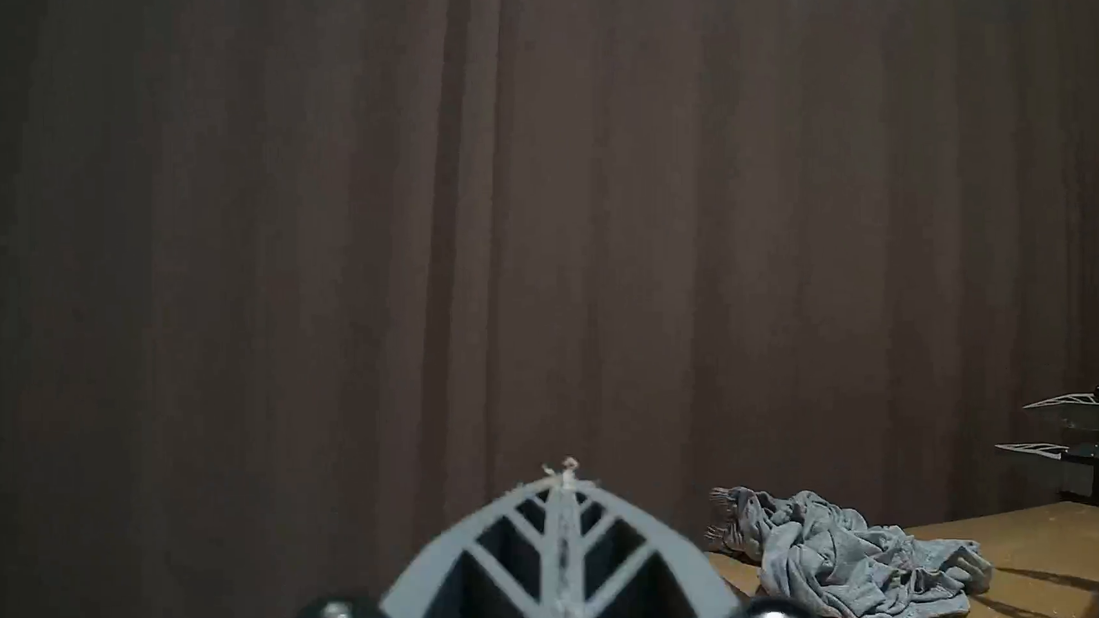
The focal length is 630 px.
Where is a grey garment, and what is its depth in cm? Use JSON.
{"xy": [874, 577], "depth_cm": 46.4}
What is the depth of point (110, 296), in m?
0.88
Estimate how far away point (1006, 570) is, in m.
0.54
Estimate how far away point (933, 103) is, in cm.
133.7
